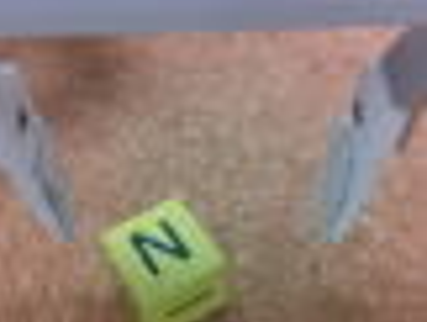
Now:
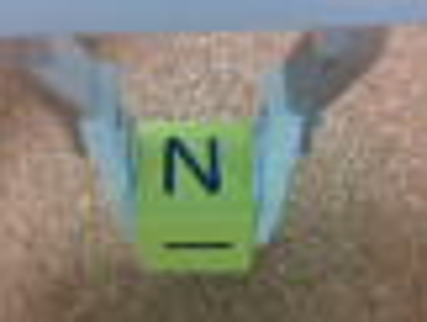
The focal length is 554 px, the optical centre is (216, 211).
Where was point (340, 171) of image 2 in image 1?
[308, 253]
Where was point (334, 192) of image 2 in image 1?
[298, 271]
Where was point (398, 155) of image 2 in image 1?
[367, 248]
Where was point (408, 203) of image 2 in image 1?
[365, 297]
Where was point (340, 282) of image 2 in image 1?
out of view
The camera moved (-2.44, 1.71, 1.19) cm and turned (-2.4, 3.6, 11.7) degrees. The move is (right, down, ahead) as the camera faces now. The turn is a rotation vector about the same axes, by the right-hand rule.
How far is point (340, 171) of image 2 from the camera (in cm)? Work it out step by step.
Match in image 1: (308, 253)
Lens distortion: small
Without the rotation = (308, 253) rotated by (2.4, -3.6, -11.7) degrees = (277, 214)
Shift in x = 277 − 340 = -63 px
Pixels from centre = 277 − 216 = 61 px
Depth = (focal length × move right − pixels from centre × move ahead) / shift = (554 × (-2.44) − 61 × 1.19) / (-63) = (-1351.76 − 72.59) / (-63) = -1424.35 / (-63) = 22.6 cm
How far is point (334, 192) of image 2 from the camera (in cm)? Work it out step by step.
Match in image 1: (298, 271)
Lens distortion: small
Without the rotation = (298, 271) rotated by (2.4, -3.6, -11.7) degrees = (271, 233)
Shift in x = 271 − 334 = -63 px
Pixels from centre = 271 − 216 = 55 px
Depth = (focal length × move right − pixels from centre × move ahead) / shift = (554 × (-2.44) − 55 × 1.19) / (-63) = (-1351.76 − 65.45) / (-63) = -1417.21 / (-63) = 22.5 cm
